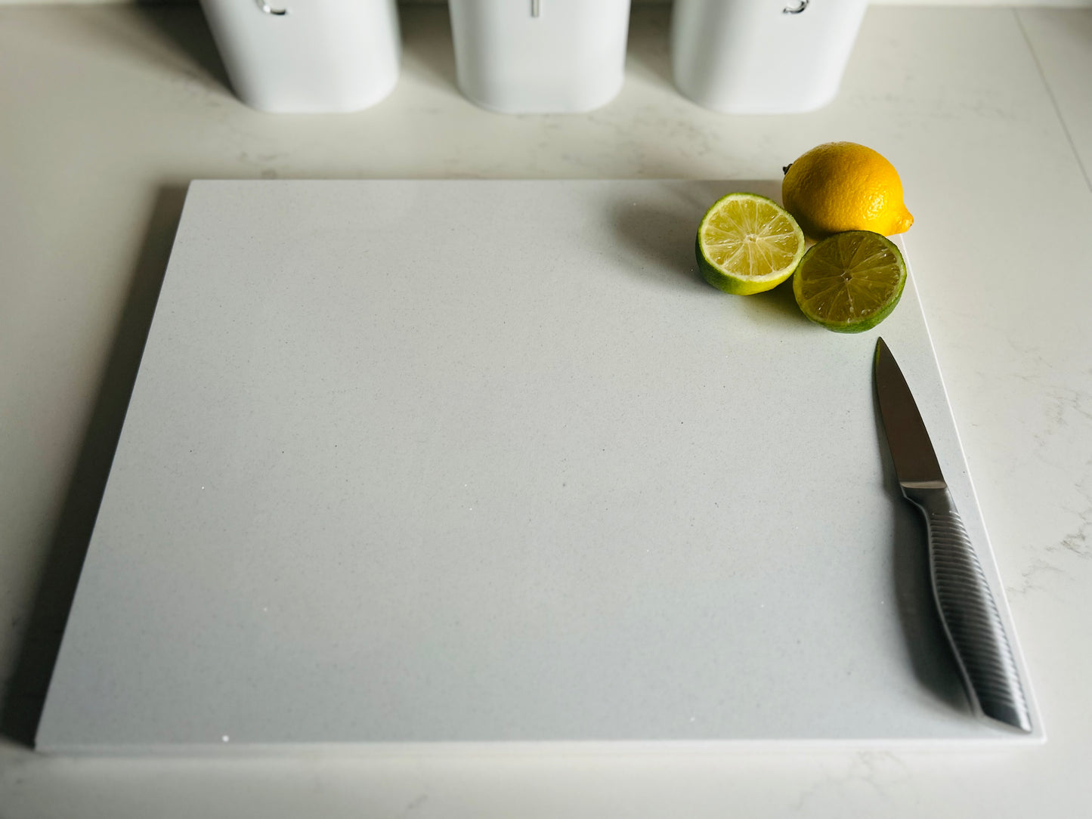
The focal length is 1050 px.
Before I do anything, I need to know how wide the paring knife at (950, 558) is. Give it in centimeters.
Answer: about 2.1 centimeters
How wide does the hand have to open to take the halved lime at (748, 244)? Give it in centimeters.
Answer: about 5.5 centimeters
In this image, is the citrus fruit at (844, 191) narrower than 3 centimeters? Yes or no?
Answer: no
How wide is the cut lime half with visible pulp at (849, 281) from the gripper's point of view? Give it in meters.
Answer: about 0.057 meters
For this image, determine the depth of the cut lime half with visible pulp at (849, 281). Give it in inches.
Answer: about 20.5 inches
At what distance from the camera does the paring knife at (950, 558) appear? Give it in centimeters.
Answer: about 48.0 centimeters
